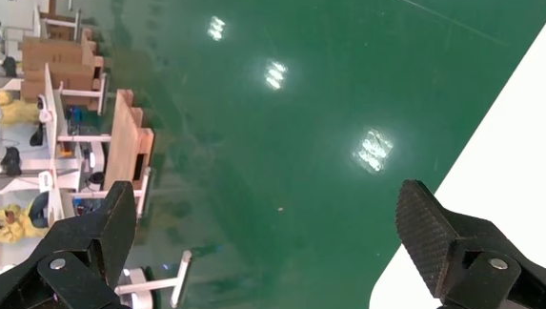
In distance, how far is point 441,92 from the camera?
0.326 m

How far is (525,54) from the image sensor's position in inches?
10.81

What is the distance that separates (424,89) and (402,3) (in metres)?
0.076

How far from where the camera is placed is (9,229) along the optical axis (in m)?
2.853

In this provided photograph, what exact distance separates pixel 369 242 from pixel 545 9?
231 mm

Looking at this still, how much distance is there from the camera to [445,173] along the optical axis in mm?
330

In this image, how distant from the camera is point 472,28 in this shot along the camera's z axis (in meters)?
0.304

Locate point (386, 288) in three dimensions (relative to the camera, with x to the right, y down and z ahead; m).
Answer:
(0.099, 0.118, 0.367)

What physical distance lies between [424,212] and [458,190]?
7.78 inches

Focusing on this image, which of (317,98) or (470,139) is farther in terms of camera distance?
(317,98)

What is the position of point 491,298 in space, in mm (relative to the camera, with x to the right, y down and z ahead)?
(48, 32, 93)

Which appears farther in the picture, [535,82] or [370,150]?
[370,150]

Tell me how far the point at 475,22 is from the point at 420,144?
0.099 m

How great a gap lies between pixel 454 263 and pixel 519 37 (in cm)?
21.9

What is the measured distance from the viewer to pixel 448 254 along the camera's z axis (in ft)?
0.397

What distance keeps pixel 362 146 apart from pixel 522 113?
15.2cm

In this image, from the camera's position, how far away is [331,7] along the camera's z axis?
0.428 m

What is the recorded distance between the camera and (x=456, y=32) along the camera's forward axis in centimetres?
31.4

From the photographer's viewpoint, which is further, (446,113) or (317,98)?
(317,98)

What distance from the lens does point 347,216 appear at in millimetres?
426

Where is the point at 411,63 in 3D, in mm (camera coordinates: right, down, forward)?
(112, -74, 349)
